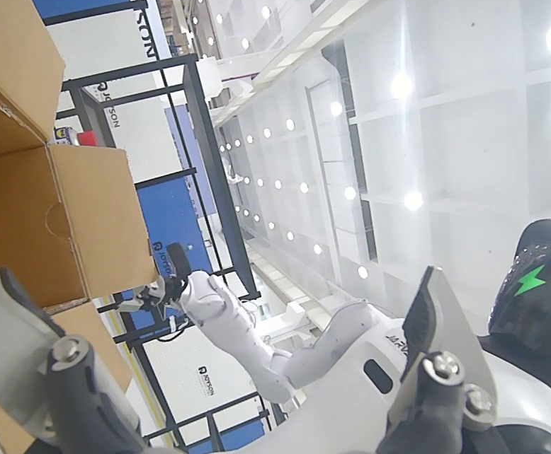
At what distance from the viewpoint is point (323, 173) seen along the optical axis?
6.000m

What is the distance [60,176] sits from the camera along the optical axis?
451mm

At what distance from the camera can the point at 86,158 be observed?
49.1 cm

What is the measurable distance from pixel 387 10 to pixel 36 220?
467.4cm

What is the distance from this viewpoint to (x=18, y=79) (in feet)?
1.161

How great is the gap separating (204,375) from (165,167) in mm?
2143

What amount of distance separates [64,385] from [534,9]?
3.736 m

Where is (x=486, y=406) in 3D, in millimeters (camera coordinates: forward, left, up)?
(78, -51, -43)

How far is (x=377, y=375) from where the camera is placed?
1.550 ft

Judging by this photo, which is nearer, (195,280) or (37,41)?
(37,41)

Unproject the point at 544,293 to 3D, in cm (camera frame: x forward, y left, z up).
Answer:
(50.0, -40.1, -9.7)

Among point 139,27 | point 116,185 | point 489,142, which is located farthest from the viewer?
point 489,142

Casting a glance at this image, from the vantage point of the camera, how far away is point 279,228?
752.4 cm

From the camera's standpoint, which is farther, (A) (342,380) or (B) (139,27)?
(B) (139,27)

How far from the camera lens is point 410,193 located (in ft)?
14.344

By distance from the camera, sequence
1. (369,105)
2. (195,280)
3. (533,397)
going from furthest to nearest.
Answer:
(369,105) > (195,280) > (533,397)

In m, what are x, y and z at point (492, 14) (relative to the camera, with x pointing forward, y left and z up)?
(2.991, -1.851, 1.815)

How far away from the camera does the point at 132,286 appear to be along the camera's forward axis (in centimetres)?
50.6

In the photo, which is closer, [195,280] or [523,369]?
[523,369]

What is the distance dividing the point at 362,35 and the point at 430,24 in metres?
1.153

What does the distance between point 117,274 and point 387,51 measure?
15.115 feet

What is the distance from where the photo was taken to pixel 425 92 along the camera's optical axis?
3829 mm

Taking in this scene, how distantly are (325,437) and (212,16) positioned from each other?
8.107 m
